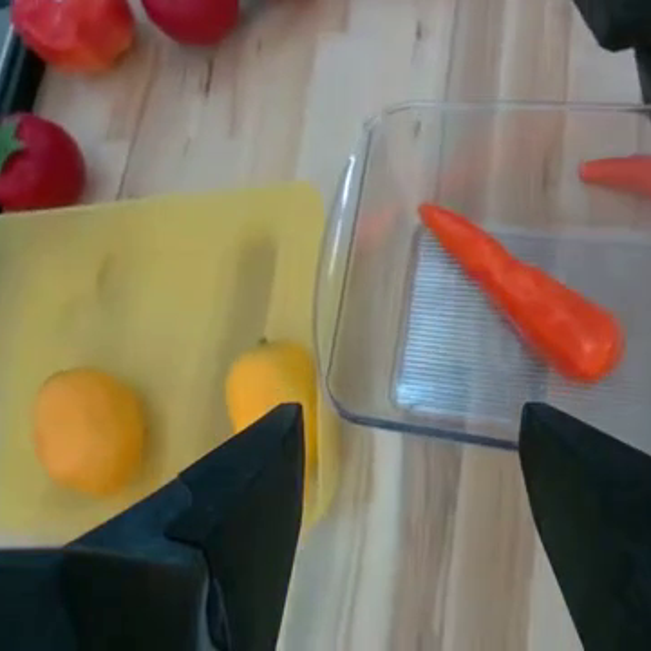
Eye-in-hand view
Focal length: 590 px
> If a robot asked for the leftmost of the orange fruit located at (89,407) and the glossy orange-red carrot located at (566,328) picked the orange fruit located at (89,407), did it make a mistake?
No.
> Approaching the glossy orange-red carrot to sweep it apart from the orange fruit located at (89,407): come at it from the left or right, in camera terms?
Left.
